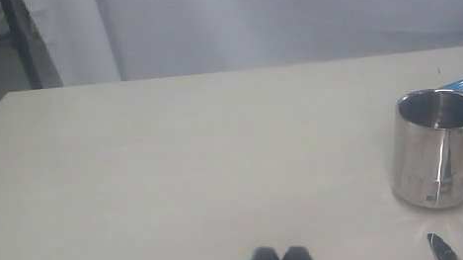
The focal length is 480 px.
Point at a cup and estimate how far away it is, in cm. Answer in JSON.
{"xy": [437, 138], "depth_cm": 36.7}
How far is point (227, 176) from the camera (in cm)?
47.8
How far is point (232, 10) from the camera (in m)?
0.780
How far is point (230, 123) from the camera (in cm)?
57.0
